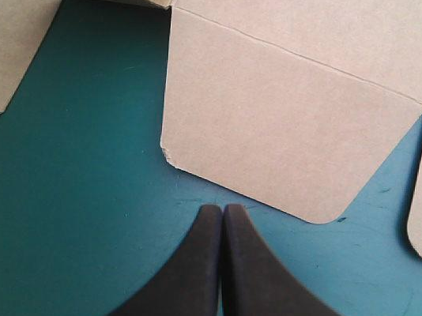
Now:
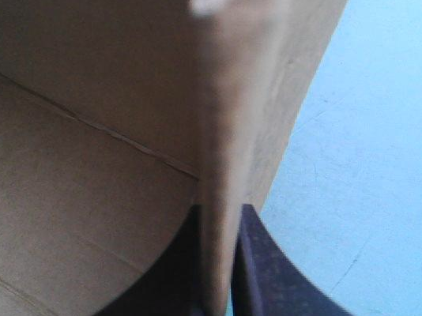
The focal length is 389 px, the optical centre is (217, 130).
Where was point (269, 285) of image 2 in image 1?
on the gripper
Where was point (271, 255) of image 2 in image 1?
on the gripper
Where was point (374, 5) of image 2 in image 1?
out of view
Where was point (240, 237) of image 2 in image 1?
on the gripper
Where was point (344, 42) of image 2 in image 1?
out of view
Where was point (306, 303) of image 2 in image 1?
on the gripper
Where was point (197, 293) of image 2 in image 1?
on the gripper
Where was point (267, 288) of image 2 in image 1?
on the gripper
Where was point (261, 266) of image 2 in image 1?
on the gripper
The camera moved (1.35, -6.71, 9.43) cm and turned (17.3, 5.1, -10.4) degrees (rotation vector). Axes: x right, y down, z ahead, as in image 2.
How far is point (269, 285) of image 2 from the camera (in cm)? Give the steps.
Same point in image 1: it moves with the camera, so can't triangulate
Depth ≈ 7.6 cm
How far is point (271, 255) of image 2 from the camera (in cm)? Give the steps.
Same point in image 1: it moves with the camera, so can't triangulate
Depth ≈ 8.9 cm
